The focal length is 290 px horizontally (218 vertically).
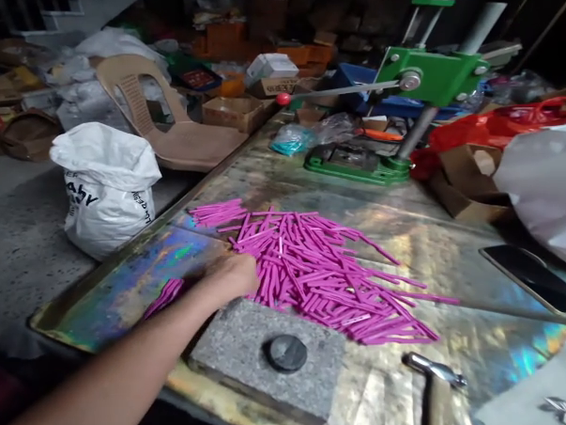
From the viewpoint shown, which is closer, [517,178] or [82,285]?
[82,285]

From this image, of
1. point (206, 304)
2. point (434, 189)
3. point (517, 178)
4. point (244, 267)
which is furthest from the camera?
point (434, 189)

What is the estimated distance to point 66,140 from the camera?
796 mm

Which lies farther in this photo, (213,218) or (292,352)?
(213,218)

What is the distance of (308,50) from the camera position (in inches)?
141.33

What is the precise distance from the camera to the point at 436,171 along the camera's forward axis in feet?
2.50

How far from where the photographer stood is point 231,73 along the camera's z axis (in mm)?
2913

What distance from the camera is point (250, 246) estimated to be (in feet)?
1.78

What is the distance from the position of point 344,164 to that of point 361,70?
574 mm

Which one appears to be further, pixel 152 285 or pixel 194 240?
pixel 194 240

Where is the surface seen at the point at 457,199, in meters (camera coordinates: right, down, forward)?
(0.372, -0.043, 0.687)

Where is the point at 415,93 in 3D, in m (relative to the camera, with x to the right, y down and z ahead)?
(0.288, -0.342, 0.621)

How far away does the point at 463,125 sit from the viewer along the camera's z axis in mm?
657

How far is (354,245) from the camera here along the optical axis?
0.61m

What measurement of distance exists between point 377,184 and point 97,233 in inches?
32.93

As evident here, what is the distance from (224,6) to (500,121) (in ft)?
14.26

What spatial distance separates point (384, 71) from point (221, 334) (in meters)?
0.67

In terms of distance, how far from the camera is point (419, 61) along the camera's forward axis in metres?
0.56

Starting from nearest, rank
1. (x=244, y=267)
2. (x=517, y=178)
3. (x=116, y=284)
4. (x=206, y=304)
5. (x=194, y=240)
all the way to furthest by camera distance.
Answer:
(x=206, y=304) → (x=244, y=267) → (x=116, y=284) → (x=194, y=240) → (x=517, y=178)

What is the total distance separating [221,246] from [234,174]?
0.29 m

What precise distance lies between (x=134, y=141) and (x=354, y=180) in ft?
2.30

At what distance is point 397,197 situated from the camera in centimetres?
75.6

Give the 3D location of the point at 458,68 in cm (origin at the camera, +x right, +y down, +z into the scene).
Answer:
(34.1, -37.0, 55.4)
